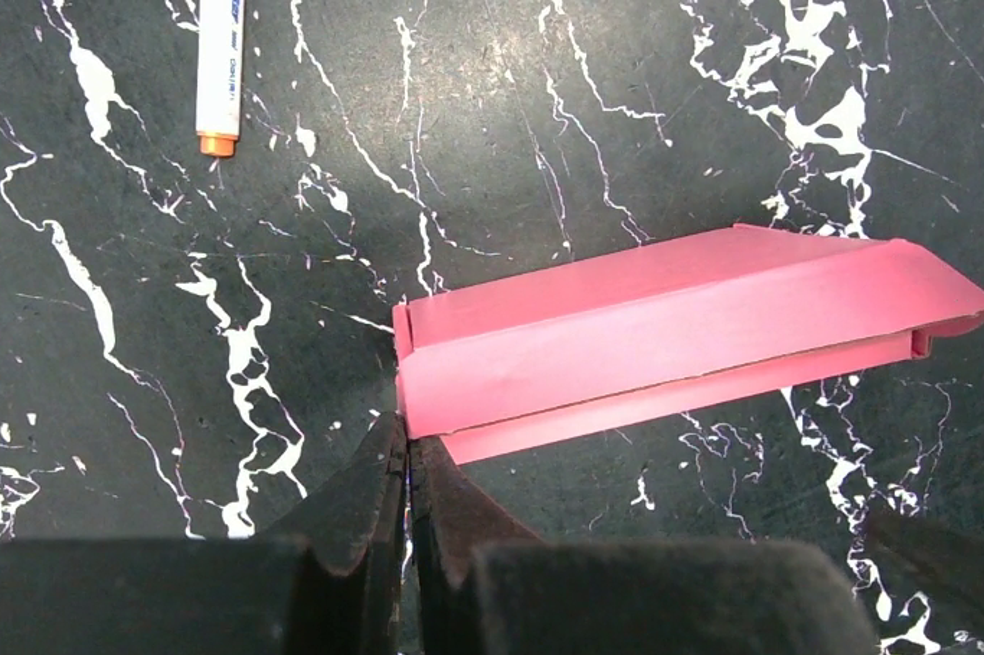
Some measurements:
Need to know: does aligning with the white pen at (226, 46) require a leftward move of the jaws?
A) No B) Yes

B) Yes

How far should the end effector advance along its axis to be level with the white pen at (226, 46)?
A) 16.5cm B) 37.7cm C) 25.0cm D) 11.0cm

D) 11.0cm

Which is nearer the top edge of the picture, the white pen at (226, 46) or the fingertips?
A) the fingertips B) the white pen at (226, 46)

B) the white pen at (226, 46)

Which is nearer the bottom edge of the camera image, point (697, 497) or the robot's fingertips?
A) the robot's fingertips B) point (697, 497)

B) point (697, 497)

